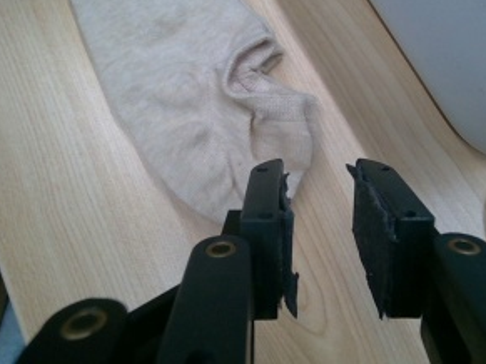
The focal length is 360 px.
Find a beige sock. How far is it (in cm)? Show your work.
Pixel: (184, 50)
Endpoints: (117, 119), (265, 25)
Apparent size = √((265 - 117)² + (119 - 25)²) = 175 px
True size ≈ 9.1 cm
Distance = focal length · true size / apparent size = 360 · 9.1 / 175 = 18.7 cm
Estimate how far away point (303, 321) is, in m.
0.163
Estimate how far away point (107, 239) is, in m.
0.168
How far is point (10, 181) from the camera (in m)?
0.173
